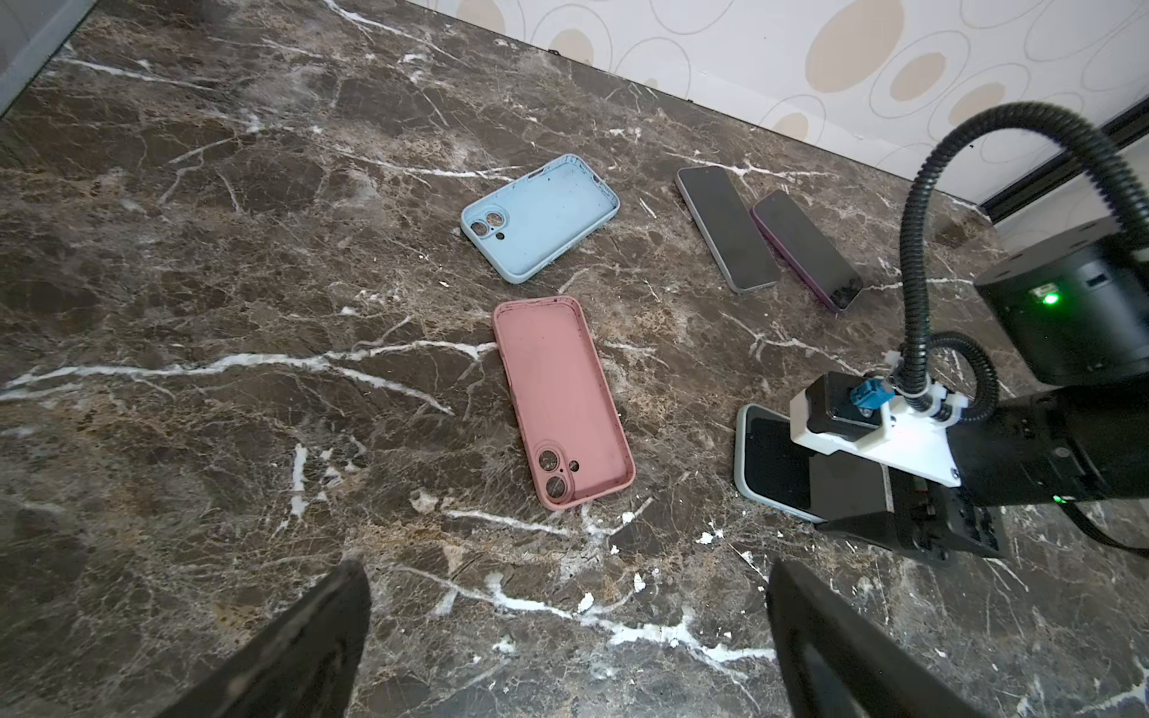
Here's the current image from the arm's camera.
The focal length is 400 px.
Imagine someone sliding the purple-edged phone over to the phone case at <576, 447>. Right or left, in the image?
left
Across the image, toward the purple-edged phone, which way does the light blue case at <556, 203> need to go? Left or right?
right
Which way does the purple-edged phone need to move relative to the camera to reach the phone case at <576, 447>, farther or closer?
closer
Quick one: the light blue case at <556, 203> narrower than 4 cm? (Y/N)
N
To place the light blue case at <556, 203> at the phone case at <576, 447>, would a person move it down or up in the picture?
down
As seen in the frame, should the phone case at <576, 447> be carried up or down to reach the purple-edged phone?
up
